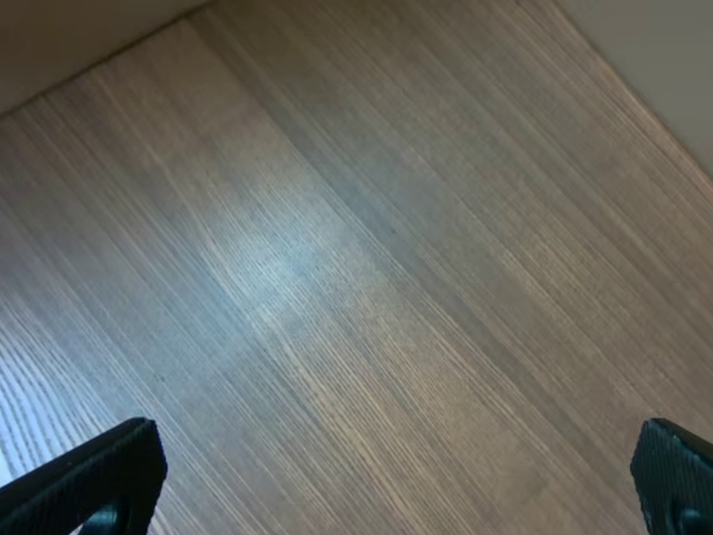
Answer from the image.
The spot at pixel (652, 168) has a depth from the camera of 41.1 cm.
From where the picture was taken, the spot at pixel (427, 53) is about 43.2 cm away.
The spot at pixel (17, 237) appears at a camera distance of 39.2 cm.
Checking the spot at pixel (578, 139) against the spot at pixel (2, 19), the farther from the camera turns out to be the spot at pixel (578, 139).
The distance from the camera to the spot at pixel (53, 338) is 37.5 cm.
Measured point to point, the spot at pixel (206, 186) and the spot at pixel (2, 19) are 16.4 cm apart.
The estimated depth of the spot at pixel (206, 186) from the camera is 40.2 cm.
